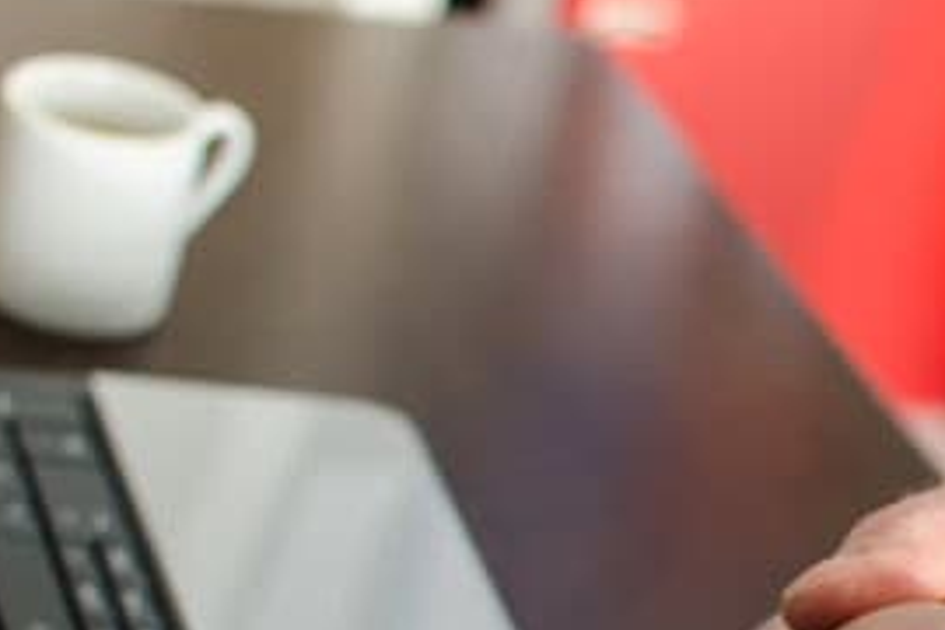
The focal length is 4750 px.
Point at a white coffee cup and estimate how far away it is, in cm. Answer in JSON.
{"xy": [103, 190], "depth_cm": 117.0}
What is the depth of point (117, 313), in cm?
118.7
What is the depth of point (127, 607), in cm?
102.5
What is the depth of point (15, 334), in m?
1.183
